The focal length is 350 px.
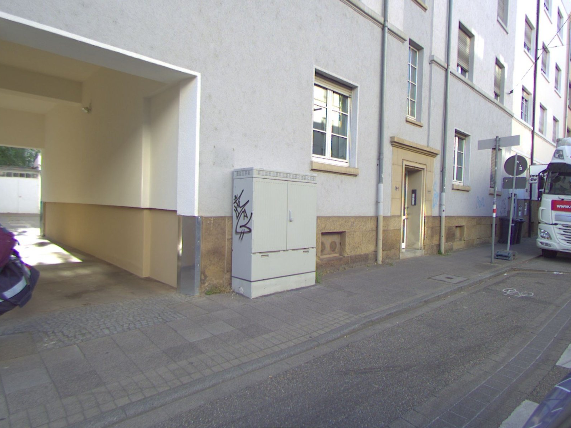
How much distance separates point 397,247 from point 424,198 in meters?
1.96

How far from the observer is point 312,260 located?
601 cm

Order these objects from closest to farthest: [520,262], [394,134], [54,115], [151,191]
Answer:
1. [151,191]
2. [394,134]
3. [520,262]
4. [54,115]

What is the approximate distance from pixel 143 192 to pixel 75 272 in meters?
1.89

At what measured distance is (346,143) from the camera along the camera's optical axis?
7879 mm

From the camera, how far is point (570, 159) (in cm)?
1053

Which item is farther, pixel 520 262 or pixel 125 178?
pixel 520 262

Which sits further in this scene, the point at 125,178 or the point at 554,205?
the point at 554,205

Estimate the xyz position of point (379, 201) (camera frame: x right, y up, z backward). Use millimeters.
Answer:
(2216, 291, -8328)

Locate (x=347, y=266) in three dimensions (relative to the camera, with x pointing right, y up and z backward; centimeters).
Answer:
(130, -107, -752)

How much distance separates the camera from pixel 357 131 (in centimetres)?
774

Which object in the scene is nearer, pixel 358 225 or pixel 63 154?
pixel 358 225

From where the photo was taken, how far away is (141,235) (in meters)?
6.37

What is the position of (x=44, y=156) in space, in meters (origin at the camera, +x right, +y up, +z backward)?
(-8.40, 1.94, -12.28)

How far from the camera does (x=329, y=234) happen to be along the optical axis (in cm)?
739

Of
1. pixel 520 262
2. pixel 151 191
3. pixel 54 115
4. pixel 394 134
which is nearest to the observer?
pixel 151 191

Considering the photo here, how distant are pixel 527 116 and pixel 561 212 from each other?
10240 mm

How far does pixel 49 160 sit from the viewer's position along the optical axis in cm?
1175

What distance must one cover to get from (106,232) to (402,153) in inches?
287

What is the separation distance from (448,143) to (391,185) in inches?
138

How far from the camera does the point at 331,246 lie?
7.43 metres

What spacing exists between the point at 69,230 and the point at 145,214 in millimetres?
5371

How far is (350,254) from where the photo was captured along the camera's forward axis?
7.65m
